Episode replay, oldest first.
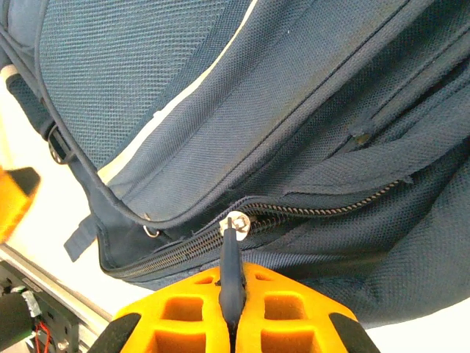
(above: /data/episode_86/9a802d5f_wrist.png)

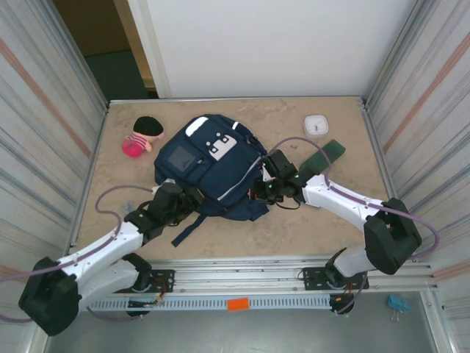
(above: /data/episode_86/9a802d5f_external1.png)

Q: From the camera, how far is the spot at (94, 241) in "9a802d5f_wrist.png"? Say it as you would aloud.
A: thirty centimetres
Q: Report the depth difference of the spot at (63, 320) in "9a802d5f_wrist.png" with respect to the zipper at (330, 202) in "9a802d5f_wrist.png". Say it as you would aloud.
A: twenty-five centimetres
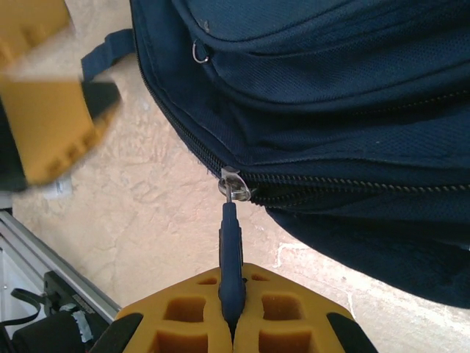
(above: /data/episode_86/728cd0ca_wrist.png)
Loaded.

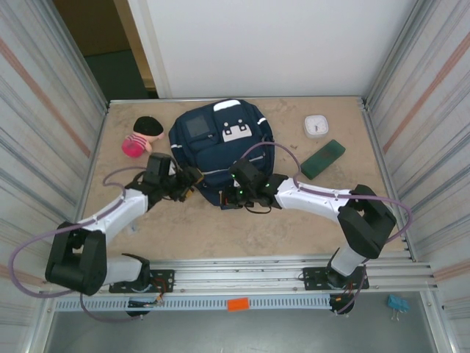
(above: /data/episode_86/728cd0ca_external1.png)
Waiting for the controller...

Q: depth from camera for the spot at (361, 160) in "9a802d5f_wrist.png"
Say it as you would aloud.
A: nine centimetres
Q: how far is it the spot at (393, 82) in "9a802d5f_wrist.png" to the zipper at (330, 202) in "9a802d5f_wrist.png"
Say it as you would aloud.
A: four centimetres
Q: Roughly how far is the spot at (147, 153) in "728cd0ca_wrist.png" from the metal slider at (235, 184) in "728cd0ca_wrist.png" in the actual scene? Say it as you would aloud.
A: sixteen centimetres
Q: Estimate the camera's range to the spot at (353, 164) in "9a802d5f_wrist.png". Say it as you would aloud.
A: ten centimetres
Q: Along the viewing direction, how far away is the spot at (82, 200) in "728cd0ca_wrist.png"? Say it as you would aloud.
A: thirty-three centimetres
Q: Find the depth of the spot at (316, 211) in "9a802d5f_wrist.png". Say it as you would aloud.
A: ten centimetres
